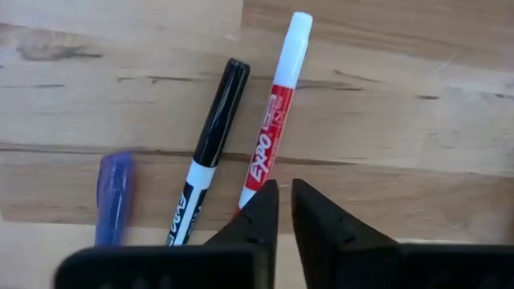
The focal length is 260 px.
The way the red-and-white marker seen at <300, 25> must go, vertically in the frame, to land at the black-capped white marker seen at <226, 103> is down.
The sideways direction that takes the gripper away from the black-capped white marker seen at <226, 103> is right.
